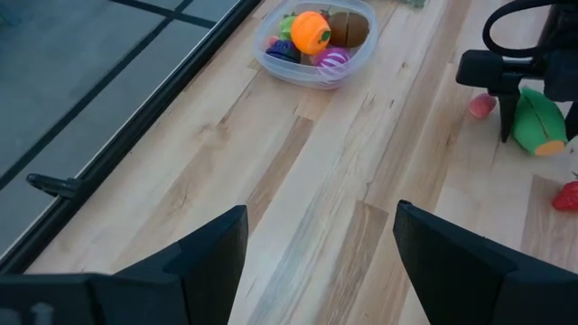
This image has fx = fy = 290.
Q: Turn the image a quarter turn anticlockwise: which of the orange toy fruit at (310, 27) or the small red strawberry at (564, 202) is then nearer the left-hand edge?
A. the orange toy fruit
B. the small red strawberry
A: A
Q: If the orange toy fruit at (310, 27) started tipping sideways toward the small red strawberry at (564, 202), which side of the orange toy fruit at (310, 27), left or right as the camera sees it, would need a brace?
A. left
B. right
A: B
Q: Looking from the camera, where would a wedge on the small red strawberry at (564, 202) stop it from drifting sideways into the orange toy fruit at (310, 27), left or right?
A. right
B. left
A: B
